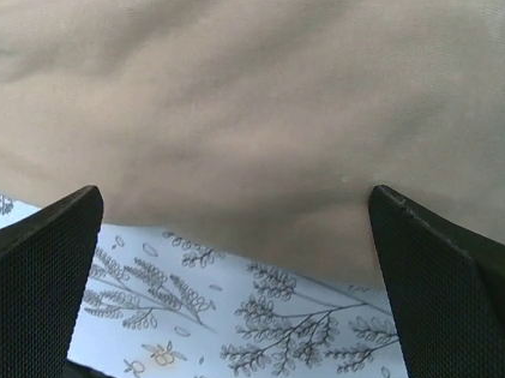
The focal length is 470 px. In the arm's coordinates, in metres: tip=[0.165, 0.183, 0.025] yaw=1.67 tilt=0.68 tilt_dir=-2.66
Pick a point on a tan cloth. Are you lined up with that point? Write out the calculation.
Tan cloth: pixel (234, 36)
Going straight down, the gripper lands at: (246, 184)
Error right in the image ≈ -0.005 m
Error up in the image ≈ 0.050 m
Image right, in the arm's axes = (cos(yaw), sin(yaw)) = (cos(1.67), sin(1.67)) = (-0.099, 0.995)
Image up, in the arm's axes = (-sin(yaw), cos(yaw)) = (-0.995, -0.099)
Move = error right · image right + error up · image up = -0.005 · (-0.099, 0.995) + 0.050 · (-0.995, -0.099) = (-0.049, -0.010) m
Target = tip + move = (0.165, 0.183) + (-0.049, -0.010) = (0.116, 0.173) m
Length of the move = √((-0.049)² + (-0.010)²) = 0.050 m
Lined up (within 0.02 m)? 0.050 ≥ 0.02, so no
